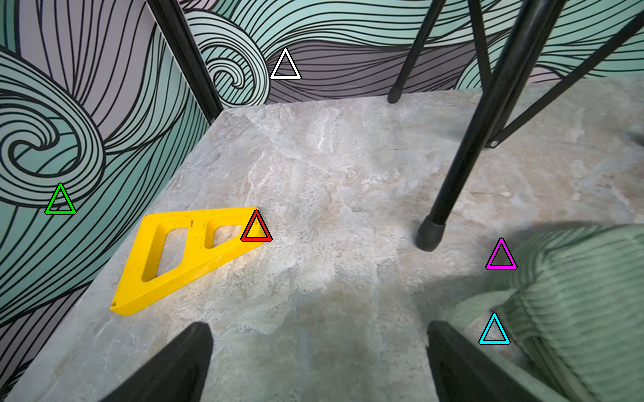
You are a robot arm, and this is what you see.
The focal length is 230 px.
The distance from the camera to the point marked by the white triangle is 15.2 inches.
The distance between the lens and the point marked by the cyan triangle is 5.8 inches.
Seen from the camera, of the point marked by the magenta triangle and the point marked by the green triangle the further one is the point marked by the green triangle.
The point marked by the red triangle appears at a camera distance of 8.5 inches.
